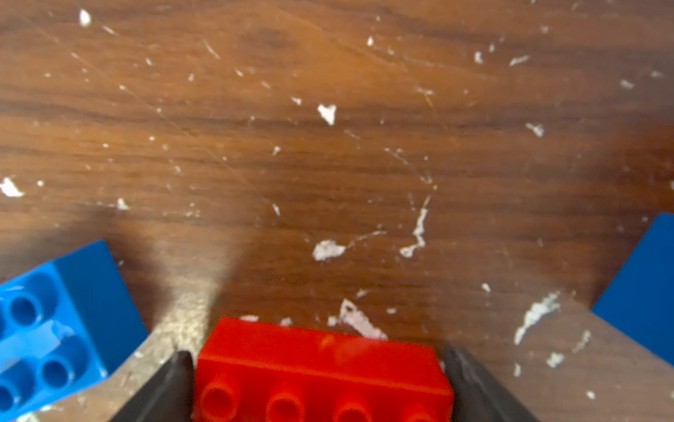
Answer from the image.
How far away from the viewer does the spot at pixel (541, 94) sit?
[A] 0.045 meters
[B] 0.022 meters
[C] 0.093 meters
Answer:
C
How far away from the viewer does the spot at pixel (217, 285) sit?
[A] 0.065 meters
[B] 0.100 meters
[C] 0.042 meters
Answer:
B
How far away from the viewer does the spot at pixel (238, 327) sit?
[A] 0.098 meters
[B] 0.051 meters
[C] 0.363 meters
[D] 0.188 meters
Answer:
A
